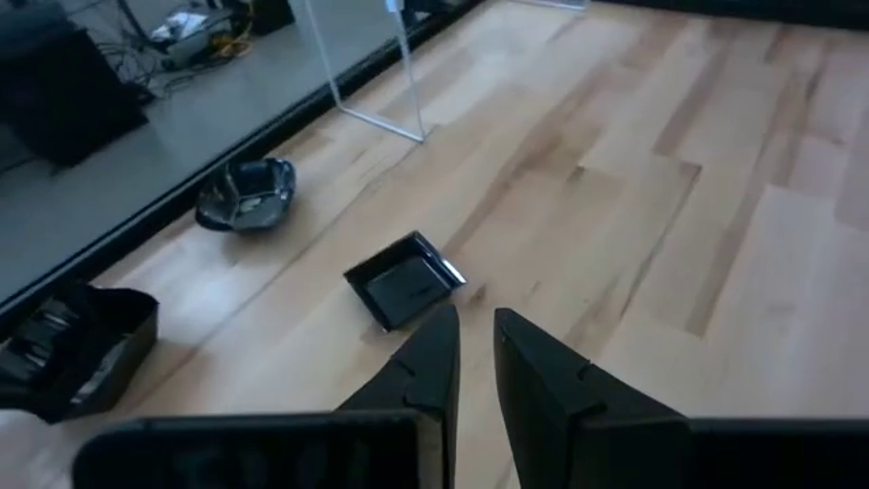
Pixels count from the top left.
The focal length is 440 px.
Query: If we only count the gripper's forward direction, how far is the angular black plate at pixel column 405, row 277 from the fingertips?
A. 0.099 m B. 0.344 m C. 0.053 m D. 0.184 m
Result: D
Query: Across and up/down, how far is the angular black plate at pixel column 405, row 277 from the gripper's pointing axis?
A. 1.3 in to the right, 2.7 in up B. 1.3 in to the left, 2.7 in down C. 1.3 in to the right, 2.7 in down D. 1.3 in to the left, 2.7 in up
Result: B
